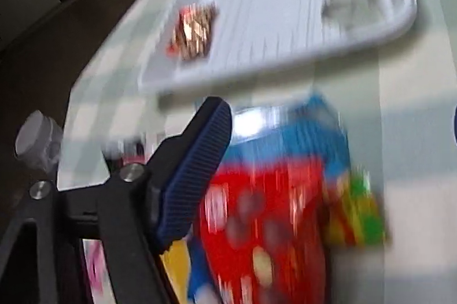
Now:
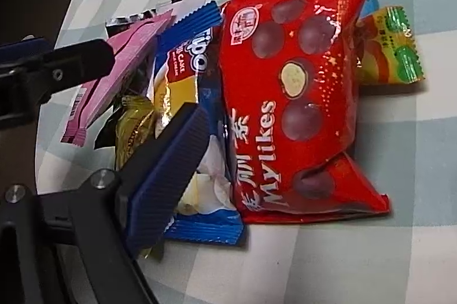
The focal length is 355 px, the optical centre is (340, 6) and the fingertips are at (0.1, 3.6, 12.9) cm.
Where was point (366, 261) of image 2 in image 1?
out of view
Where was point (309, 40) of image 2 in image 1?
[271, 237]
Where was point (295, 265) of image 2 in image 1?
out of view
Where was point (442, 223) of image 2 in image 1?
out of view
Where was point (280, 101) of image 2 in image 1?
[255, 285]
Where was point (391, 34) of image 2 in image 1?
[355, 201]
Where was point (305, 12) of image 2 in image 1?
[266, 207]
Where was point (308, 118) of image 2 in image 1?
[278, 303]
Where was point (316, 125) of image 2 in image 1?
out of view
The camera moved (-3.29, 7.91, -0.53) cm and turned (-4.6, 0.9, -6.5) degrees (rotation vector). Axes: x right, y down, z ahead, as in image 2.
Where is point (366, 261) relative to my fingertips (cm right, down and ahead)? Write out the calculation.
Same point in image 1: out of view, so can't triangulate
Estimated depth ≈ 12.5 cm
Right of the camera ≈ 1.1 cm
Down from the camera ≈ 11.1 cm
From the fingertips = (right, down, depth) - fingertips = (1.1, 11.1, 12.5) - (0.1, 3.6, 12.9) = (1.0, 7.5, -0.4) cm
Between the fingers? no
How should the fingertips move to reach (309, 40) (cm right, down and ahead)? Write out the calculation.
Same point in image 1: (271, 237)
Lens distortion: too large to triangulate
Estimated depth ≈ 15.2 cm
Right of the camera = (x - centre x) · depth / focal length = (309 - 340) · 15.2 / 355 = -1.3 cm
Down from the camera = (y - centre y) · depth / focal length = (40 - 6) · 15.2 / 355 = 1.5 cm
From the fingertips = (right, down, depth) - fingertips = (-1.3, 1.5, 15.2) - (0.1, 3.6, 12.9) = (-1.4, -2.1, 2.3) cm
Between the fingers? no
